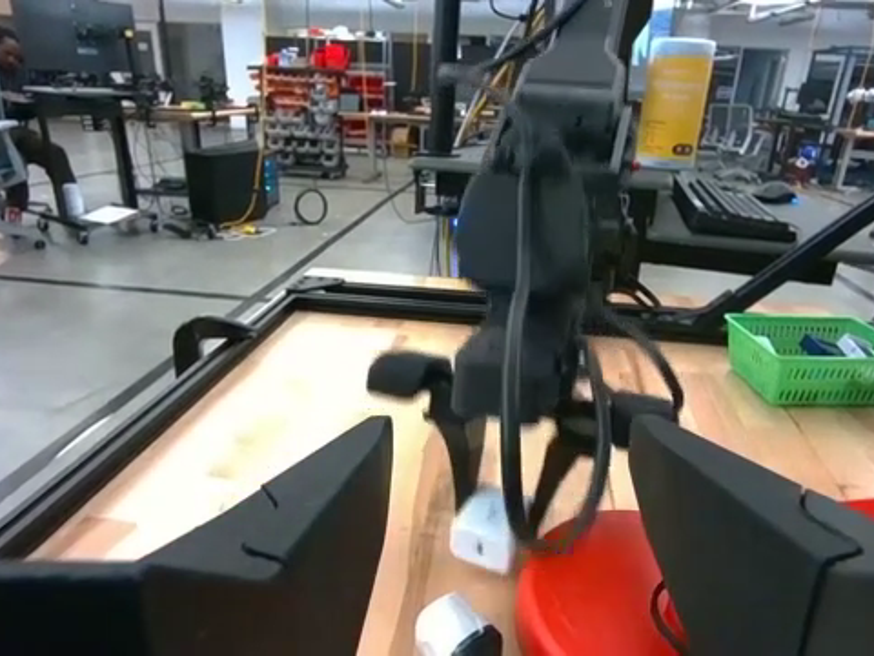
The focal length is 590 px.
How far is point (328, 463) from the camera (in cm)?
8.2
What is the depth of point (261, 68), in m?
4.548
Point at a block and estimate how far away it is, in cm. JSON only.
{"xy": [485, 534], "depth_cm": 34.1}
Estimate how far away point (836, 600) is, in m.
0.057
